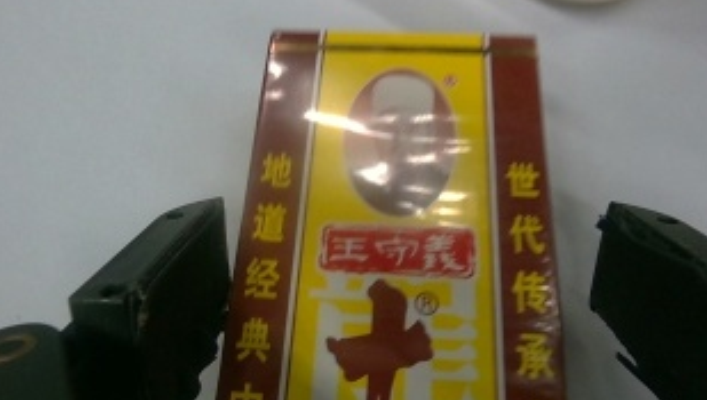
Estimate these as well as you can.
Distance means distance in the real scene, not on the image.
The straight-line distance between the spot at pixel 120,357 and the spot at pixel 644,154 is 12 centimeters.
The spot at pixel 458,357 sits 8 centimeters from the camera.
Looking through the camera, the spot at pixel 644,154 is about 12 centimeters away.
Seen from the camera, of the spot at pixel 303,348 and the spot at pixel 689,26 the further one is the spot at pixel 689,26.
